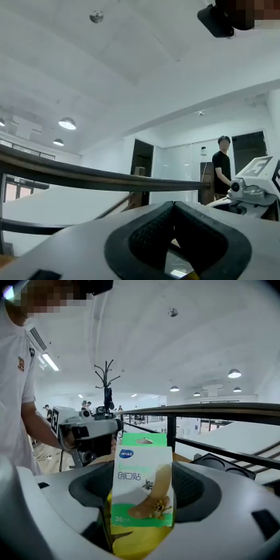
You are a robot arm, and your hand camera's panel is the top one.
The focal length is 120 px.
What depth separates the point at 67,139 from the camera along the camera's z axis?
21.017ft

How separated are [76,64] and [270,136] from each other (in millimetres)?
5984

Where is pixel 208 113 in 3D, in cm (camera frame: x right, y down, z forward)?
(235.5, -96.7, 370.1)

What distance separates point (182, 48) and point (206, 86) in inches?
58.04

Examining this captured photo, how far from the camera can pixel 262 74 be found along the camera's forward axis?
41.67 inches

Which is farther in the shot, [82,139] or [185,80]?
[82,139]

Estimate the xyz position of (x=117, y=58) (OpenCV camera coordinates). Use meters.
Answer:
(-0.712, -2.223, 3.085)

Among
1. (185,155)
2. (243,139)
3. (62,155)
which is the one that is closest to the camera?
(243,139)

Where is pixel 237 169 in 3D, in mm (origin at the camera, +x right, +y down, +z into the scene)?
(2873, 904, 2772)

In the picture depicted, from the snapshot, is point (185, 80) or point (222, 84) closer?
point (222, 84)

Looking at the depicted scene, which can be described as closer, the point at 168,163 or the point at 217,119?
the point at 217,119

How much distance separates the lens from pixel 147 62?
10.037 ft

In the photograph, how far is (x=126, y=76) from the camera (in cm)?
363.0

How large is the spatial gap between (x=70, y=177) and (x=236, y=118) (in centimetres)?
415.4

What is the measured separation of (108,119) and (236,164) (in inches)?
188.46

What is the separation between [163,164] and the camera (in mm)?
4659

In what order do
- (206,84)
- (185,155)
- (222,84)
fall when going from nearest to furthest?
(222,84), (206,84), (185,155)

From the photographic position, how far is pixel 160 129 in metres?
5.007

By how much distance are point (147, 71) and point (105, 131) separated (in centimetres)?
254.9

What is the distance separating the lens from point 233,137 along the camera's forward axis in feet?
9.694

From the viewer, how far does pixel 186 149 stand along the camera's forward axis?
404.0cm

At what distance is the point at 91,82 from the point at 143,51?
2.037m

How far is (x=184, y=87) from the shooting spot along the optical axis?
2.221 metres
